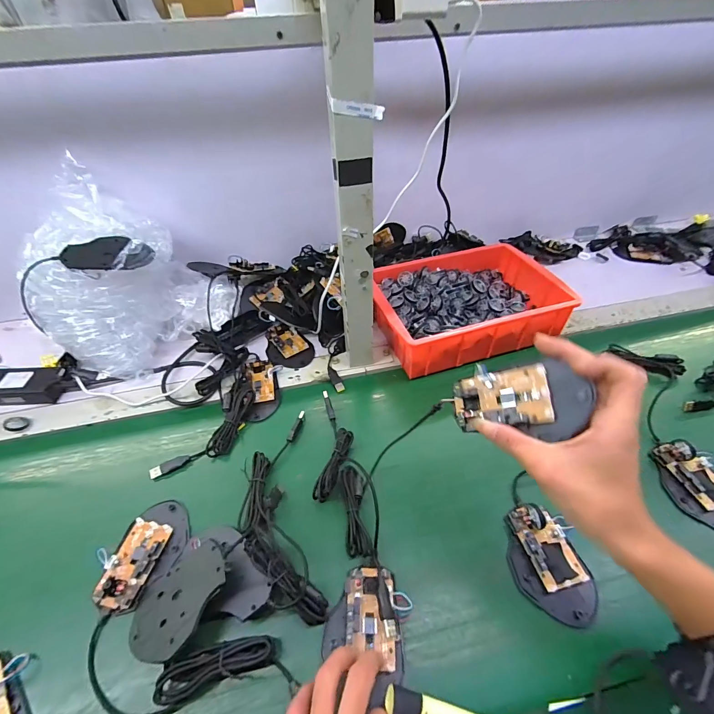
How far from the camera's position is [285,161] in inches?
28.93

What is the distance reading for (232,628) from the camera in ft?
1.125

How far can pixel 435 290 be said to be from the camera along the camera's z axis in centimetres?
59.5

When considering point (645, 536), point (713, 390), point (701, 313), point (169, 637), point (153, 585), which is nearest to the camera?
point (645, 536)

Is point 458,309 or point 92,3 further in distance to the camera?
point 92,3

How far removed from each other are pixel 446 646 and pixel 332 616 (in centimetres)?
10.9

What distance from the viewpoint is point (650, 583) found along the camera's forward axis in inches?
10.14

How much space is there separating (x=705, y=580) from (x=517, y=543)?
16.4cm

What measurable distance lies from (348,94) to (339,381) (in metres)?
0.355

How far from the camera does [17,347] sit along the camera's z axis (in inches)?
24.79

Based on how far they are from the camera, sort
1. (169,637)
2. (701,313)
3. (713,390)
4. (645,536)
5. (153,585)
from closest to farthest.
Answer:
(645,536), (169,637), (153,585), (713,390), (701,313)

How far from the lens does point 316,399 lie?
52.5cm

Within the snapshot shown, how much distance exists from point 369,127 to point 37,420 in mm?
592

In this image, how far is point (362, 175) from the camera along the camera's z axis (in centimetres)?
36.3

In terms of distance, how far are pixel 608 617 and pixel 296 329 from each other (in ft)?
1.756

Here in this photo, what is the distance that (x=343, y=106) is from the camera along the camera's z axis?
318 millimetres

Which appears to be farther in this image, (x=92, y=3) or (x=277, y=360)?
(x=92, y=3)

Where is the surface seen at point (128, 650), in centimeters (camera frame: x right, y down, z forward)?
(-21.1, 27.0, 32.9)

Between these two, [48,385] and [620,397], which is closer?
[620,397]

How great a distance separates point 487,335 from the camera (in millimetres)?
536

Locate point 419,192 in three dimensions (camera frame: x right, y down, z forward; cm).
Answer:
(11.9, -31.2, 67.8)

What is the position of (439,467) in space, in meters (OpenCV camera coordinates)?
(0.104, 0.138, 0.448)

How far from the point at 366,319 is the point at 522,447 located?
0.916 ft
